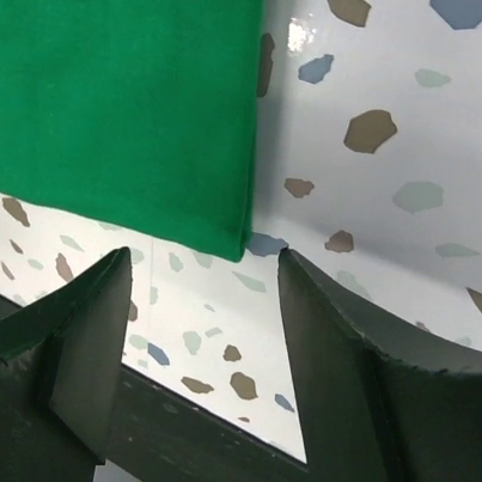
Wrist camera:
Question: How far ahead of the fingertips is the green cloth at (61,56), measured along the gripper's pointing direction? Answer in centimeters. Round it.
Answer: 6 centimeters

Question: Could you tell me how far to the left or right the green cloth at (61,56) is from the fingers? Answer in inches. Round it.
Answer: 2 inches left

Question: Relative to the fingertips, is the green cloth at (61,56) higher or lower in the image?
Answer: higher

